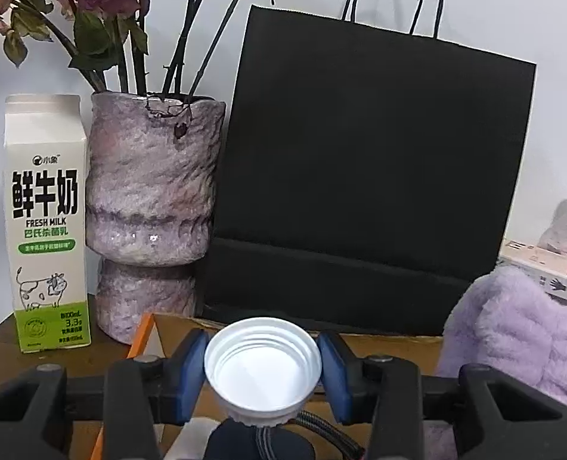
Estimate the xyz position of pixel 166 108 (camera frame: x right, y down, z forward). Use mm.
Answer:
(-93, -98, 338)

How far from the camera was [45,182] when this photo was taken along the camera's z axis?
32.7cm

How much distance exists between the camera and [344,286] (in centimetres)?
38.5

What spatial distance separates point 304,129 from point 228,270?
13.8cm

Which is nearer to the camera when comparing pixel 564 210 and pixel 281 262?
pixel 281 262

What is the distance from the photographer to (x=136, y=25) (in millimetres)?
304

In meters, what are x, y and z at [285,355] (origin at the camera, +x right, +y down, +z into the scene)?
(0.001, 0.040, 0.140)

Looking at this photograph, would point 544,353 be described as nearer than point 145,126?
Yes

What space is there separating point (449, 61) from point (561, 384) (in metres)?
0.279

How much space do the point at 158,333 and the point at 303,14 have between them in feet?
0.944

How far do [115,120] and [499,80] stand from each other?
0.320 metres

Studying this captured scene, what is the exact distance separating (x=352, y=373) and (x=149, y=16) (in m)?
0.454

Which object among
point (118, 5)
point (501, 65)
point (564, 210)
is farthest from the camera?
point (564, 210)

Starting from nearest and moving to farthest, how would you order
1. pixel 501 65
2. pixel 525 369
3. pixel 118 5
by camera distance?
pixel 525 369 < pixel 118 5 < pixel 501 65

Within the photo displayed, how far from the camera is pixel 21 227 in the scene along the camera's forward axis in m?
0.325

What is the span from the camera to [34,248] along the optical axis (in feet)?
1.105

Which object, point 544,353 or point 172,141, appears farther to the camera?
point 172,141

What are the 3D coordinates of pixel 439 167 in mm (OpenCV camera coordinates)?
(130, -51, 352)

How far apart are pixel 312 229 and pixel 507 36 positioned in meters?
0.317

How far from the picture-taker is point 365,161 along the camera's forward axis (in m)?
0.358

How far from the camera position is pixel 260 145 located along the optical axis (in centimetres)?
35.9

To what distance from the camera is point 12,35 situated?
0.906 ft

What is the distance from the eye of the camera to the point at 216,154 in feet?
1.242
